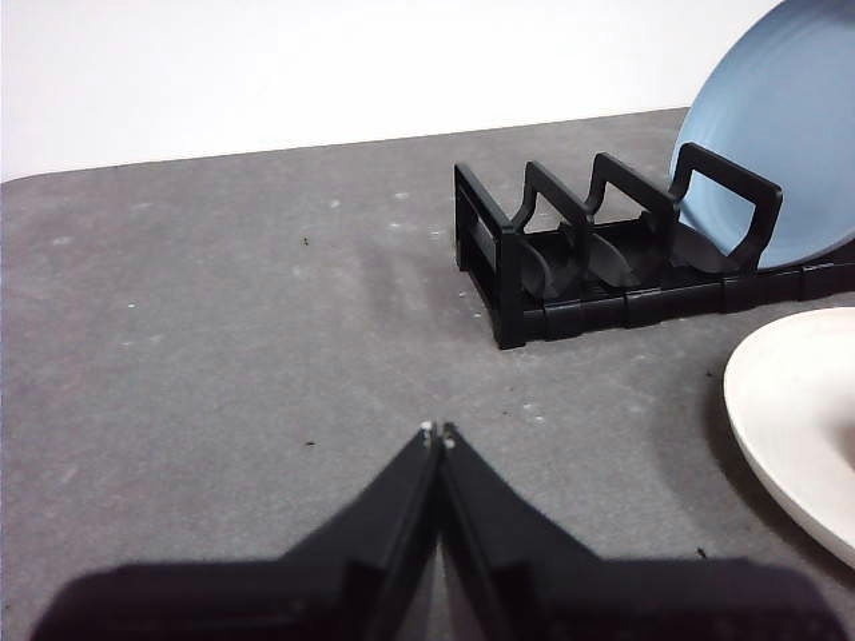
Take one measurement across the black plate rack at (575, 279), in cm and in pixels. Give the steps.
Actual span: about 20.4 cm
Opposite edges: (457, 258), (773, 229)
Span in the image = sqrt((773 - 457)^2 + (258 - 229)^2) = 317 px
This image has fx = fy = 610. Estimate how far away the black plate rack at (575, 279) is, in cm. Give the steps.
Distance from the camera = focal length * actual span / span in the image = 610 * 20.4 / 317 = 39.3 cm
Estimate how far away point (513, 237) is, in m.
0.323
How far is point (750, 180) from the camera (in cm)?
37.3
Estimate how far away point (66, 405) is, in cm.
33.3
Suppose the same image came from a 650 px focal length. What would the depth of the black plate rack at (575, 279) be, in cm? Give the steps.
Distance from the camera = focal length * actual span / span in the image = 650 * 20.4 / 317 = 41.8 cm
